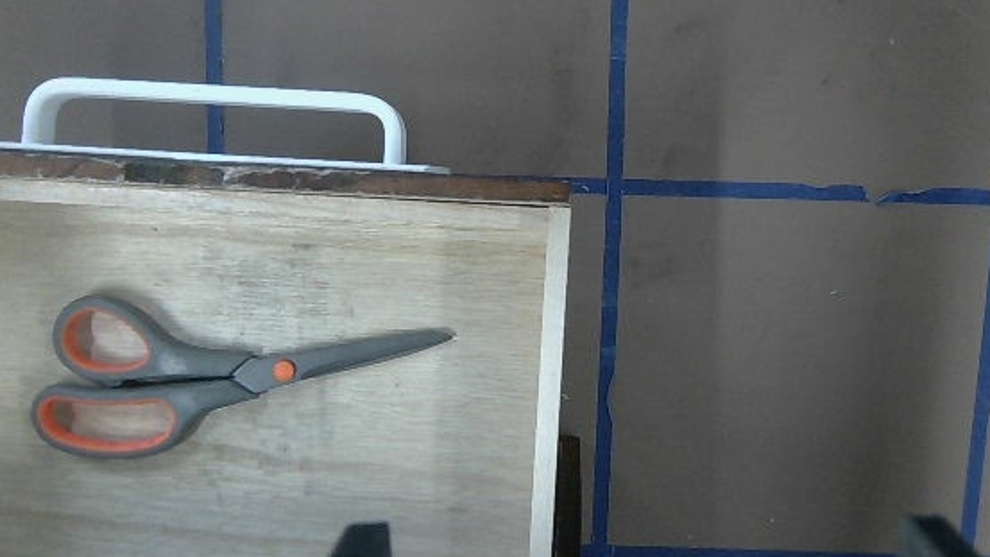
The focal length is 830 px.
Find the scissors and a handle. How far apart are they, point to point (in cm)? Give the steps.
Scissors: pixel (156, 384), depth ≈ 38.9 cm
Handle: pixel (81, 419), depth ≈ 39.2 cm
Gap in the image plane ≈ 4.2 cm
Depth gap = 39.2 - 38.9 = 0.3 cm
Straight-line distance = √(gap in the image plane² + depth gap²) = √(4.2² + 0.3²) = 4.2 cm
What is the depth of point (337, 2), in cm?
49.4
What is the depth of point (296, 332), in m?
0.39
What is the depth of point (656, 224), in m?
0.51
